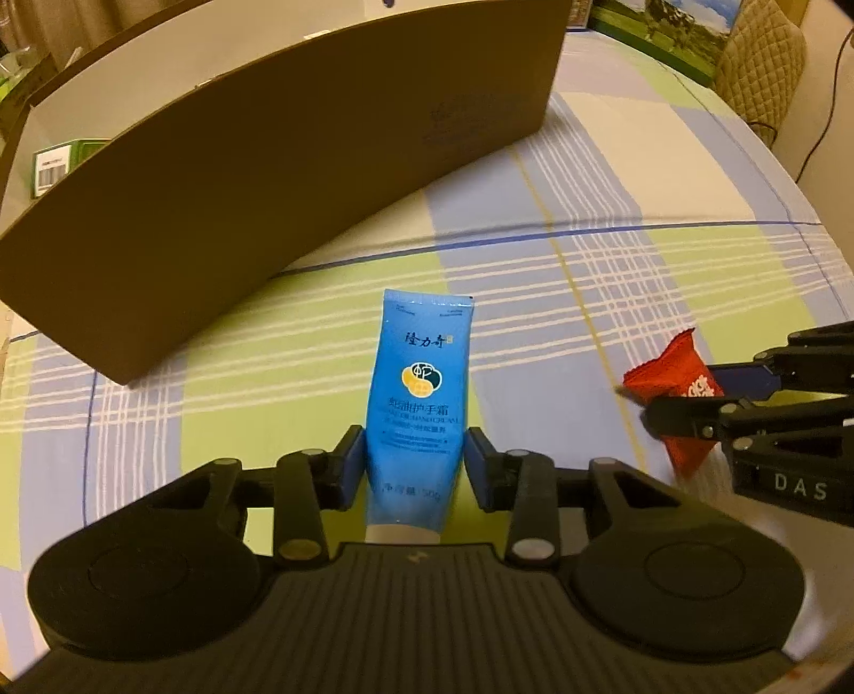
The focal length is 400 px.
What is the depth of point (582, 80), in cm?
31.7
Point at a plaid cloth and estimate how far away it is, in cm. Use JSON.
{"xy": [645, 218], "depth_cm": 23.2}
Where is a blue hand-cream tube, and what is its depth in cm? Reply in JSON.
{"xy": [416, 403], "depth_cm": 15.9}
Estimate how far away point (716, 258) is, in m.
0.22
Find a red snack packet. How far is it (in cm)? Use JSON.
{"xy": [677, 372], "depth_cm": 15.4}
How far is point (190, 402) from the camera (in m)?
0.17
